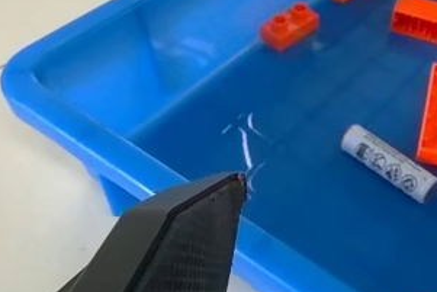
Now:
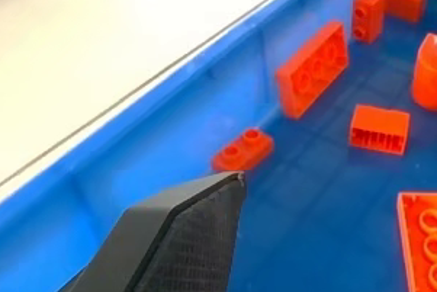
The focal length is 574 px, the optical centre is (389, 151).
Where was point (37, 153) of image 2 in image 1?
hidden
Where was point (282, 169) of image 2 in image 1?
[325, 43]
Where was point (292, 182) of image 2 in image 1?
[334, 55]
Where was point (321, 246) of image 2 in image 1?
[356, 111]
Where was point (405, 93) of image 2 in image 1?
out of view
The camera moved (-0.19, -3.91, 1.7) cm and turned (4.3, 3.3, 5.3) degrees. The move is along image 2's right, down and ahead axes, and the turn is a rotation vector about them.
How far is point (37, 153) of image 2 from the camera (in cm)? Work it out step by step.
Match in image 1: hidden, so can't triangulate
Estimated depth ≈ 27.4 cm
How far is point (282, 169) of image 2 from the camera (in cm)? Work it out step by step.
Match in image 1: (325, 43)
Lens distortion: small
Corrected for the turn = (325, 43) rotated by (-4.3, -3.3, -5.3) degrees = (284, 94)
Parallax in y = 94 - 169 = -75 px
Pixels from centre = 94 - 151 = -57 px
Depth = (focal length * move down - pixels from centre * move ahead) / parallax = (574 * (-3.91) - (-57) * 1.7) / (-75) = (-2244.34 - (-96.9)) / (-75) = -2147.44 / (-75) = 28.6 cm
